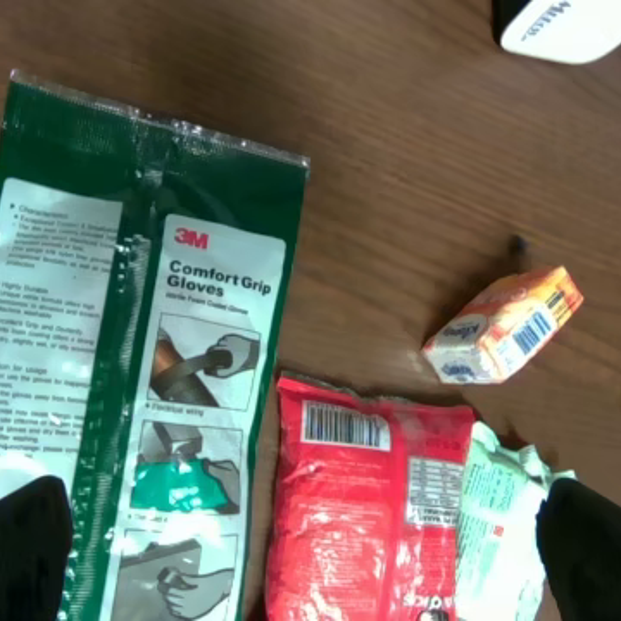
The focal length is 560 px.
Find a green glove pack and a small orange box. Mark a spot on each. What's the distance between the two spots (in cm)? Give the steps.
Green glove pack: pixel (137, 238), depth ≈ 25.3 cm
Small orange box: pixel (506, 325), depth ≈ 27.7 cm
Offset across the image ≈ 18.0 cm
Depth offset = 27.7 - 25.3 = 2.4 cm
Straight-line distance = sqrt(offset across the image^2 + depth offset^2) = sqrt(18.0^2 + 2.4^2) = 18.2 cm
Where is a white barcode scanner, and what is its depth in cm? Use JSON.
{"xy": [563, 31], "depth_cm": 34.3}
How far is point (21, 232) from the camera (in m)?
0.239
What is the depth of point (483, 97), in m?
0.352
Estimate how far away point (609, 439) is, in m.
0.368
